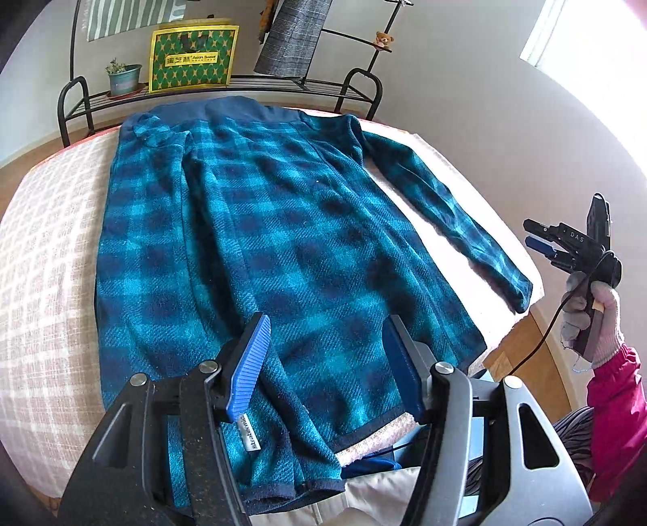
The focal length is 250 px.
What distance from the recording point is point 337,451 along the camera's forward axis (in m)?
0.144

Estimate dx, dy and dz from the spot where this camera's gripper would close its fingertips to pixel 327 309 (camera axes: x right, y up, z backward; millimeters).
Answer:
(3, -13, -86)

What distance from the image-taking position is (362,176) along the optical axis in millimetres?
355

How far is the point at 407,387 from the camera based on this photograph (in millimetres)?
78

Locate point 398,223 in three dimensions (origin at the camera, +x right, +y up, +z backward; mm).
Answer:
(99, 41, -316)

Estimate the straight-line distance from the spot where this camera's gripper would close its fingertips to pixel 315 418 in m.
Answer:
0.091

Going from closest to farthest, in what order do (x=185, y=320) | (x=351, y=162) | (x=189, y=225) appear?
(x=185, y=320) < (x=189, y=225) < (x=351, y=162)

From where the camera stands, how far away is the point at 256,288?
0.697 ft

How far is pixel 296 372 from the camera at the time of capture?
17.4cm

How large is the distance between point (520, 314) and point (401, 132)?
62.0 cm

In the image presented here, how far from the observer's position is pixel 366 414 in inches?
6.51

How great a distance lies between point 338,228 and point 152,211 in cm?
20.8

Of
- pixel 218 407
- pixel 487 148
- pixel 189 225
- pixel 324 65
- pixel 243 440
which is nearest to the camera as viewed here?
pixel 218 407

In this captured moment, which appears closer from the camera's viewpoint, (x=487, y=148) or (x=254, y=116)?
(x=254, y=116)

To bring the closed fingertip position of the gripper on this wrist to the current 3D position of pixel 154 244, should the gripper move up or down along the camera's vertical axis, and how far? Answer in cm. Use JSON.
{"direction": "up", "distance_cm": 4.4}

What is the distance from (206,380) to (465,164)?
132.5 centimetres

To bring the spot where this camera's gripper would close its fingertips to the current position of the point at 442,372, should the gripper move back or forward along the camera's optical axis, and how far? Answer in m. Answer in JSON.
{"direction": "back", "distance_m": 0.059}

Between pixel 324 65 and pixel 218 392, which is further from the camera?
pixel 324 65

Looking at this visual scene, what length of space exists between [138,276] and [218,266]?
3.01 inches

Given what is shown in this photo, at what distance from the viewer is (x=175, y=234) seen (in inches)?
8.01

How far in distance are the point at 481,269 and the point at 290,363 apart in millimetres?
333

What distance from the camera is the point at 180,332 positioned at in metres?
0.157

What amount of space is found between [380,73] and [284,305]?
1.738 m

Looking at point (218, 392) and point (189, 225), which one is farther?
point (189, 225)

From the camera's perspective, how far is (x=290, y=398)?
0.477 feet

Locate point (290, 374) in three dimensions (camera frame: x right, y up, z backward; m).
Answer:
(-0.026, -0.091, -0.172)

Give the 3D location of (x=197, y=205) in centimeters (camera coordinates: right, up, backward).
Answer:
(-13.1, 5.2, -23.1)
